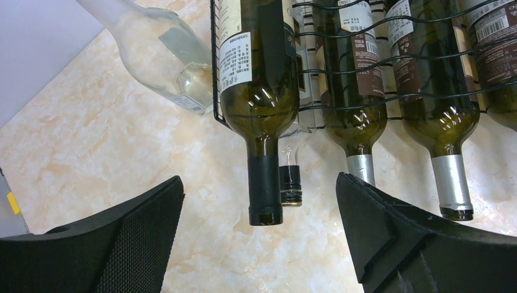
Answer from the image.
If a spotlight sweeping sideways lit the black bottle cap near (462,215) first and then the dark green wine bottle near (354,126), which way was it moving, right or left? Left
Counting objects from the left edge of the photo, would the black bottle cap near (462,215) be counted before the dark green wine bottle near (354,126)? No
